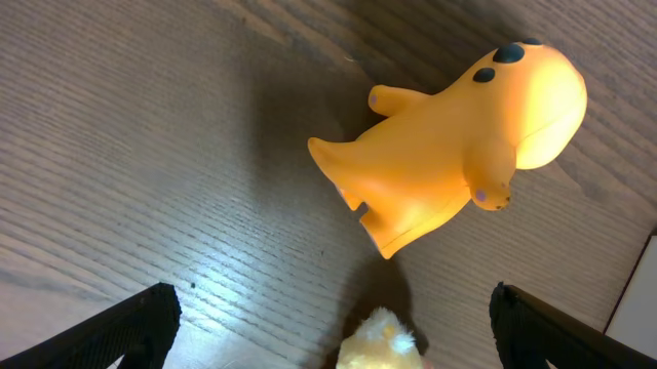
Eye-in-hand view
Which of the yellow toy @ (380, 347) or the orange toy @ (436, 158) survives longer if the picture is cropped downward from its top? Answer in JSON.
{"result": "the yellow toy"}
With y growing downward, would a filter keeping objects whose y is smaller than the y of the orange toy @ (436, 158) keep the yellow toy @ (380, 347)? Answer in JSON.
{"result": "no"}
